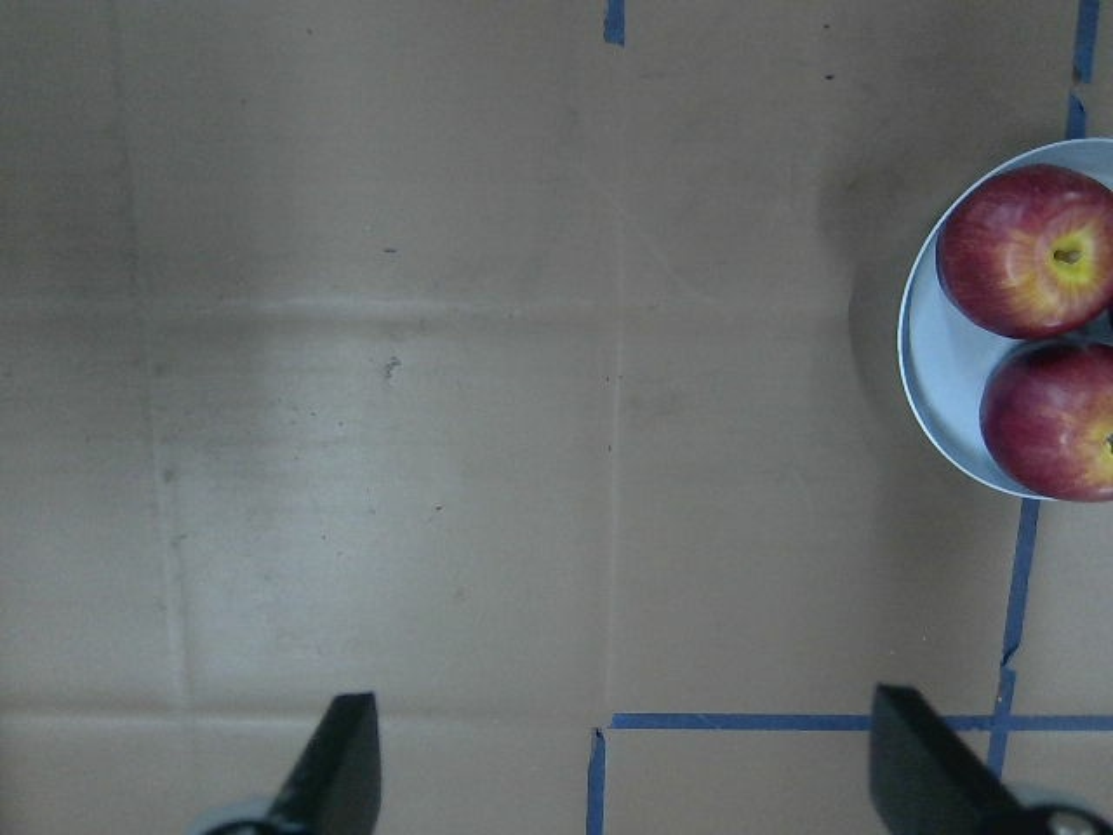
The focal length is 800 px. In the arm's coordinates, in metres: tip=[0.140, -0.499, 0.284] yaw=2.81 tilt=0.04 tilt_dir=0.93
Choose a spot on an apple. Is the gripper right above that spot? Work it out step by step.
Apple: pixel (1026, 244)
Where the gripper would land: (590, 456)
Gap right in the image ≈ 0.188 m
Gap up in the image ≈ 0.104 m
Image right, in the arm's axes = (cos(yaw), sin(yaw)) = (cos(2.81), sin(2.81)) = (-0.946, 0.326)
Image up, in the arm's axes = (-sin(yaw), cos(yaw)) = (-0.326, -0.946)
Move = gap right × image right + gap up × image up = 0.188 × (-0.946, 0.326) + 0.104 × (-0.326, -0.946) = (-0.212, -0.037) m
Goal = tip + move = (0.140, -0.499) + (-0.212, -0.037) = (-0.072, -0.536) m
Length of the move = √((-0.212)² + (-0.037)²) = 0.215 m
Lined up (within 0.02 m)? 0.215 ≥ 0.02, so no
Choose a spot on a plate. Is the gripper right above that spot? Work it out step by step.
Plate: pixel (948, 355)
Where the gripper would land: (590, 456)
Gap right in the image ≈ 0.186 m
Gap up in the image ≈ 0.052 m
Image right, in the arm's axes = (cos(yaw), sin(yaw)) = (cos(2.81), sin(2.81)) = (-0.946, 0.326)
Image up, in the arm's axes = (-sin(yaw), cos(yaw)) = (-0.326, -0.946)
Move = gap right × image right + gap up × image up = 0.186 × (-0.946, 0.326) + 0.052 × (-0.326, -0.946) = (-0.193, 0.011) m
Goal = tip + move = (0.140, -0.499) + (-0.193, 0.011) = (-0.053, -0.488) m
Length of the move = √((-0.193)² + 0.011²) = 0.193 m
Lined up (within 0.02 m)? 0.193 ≥ 0.02, so no
